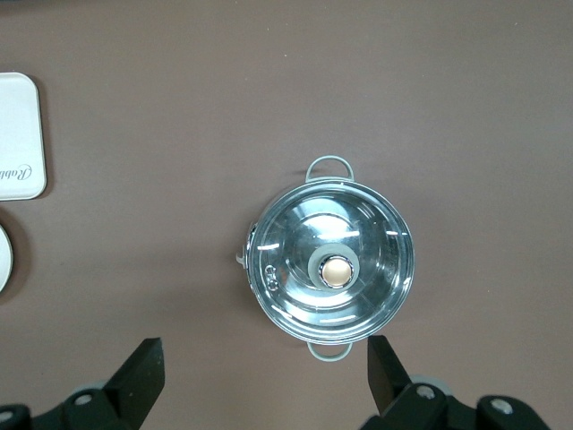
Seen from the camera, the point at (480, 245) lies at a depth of 632 millimeters.
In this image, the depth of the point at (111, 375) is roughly 643 millimeters.
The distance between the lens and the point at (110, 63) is 605 millimeters.
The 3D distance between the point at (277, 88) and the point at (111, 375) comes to 611 millimeters.
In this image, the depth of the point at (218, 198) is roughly 623 millimeters.
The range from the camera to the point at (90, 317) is 636 millimeters.
